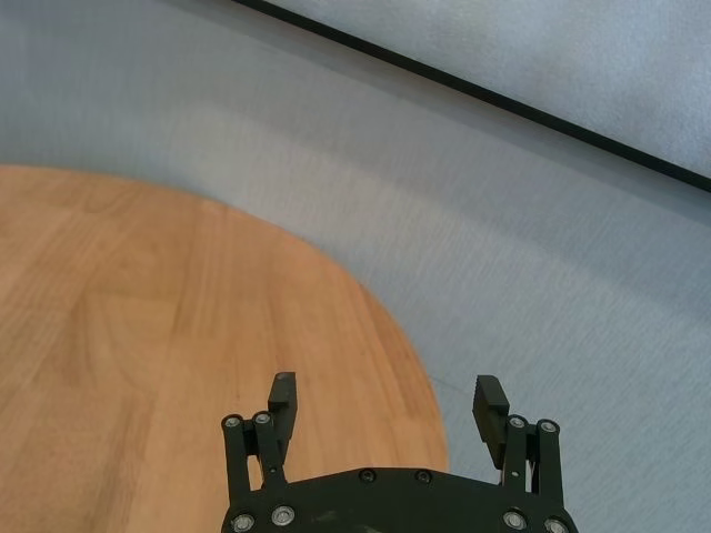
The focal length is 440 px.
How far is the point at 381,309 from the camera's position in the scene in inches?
19.55

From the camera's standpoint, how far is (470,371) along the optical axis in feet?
1.962

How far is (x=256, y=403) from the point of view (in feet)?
1.064

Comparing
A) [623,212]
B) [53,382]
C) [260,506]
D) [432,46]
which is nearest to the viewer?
[260,506]

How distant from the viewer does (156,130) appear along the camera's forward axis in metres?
0.586

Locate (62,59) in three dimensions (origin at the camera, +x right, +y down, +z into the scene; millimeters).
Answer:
(-392, -281, 581)

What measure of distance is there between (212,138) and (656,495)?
767 mm

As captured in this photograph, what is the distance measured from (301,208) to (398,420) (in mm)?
313

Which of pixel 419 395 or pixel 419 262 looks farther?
pixel 419 262

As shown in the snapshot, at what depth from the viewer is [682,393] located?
528 mm

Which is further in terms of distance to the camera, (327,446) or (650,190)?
(650,190)

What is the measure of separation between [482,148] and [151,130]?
43.2 cm

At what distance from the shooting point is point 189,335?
14.21 inches

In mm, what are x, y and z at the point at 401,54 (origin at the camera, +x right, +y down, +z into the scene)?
(47, -220, 447)

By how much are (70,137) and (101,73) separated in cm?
11.5

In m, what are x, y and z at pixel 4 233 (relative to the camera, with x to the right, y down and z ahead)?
(-0.316, -0.032, 0.391)

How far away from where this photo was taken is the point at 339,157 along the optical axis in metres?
0.531

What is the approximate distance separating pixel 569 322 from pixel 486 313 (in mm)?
99

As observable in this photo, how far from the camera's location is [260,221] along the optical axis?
586 millimetres

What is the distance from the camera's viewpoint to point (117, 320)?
1.142ft

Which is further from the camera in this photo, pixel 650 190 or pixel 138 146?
pixel 138 146

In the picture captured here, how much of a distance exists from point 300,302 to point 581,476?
485mm

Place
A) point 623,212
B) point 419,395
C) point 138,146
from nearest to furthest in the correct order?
point 419,395 → point 623,212 → point 138,146
